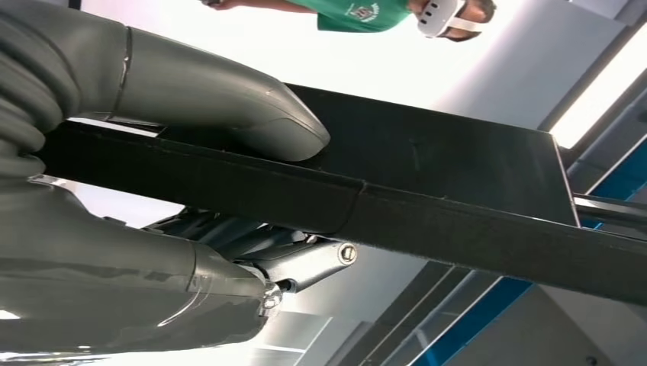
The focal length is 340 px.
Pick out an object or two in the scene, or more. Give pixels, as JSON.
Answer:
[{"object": "green shirt", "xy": [358, 14]}]

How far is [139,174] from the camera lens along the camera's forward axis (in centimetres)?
10.3
